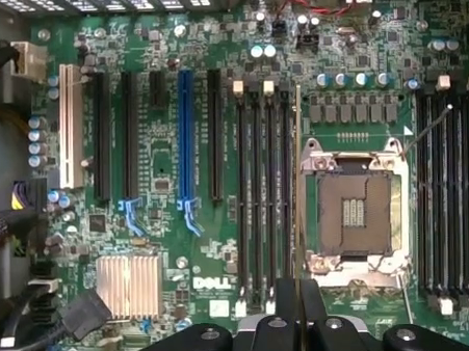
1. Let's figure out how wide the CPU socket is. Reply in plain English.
Something like 3.0 inches.
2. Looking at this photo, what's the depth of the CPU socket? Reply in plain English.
Close to 11.3 inches.
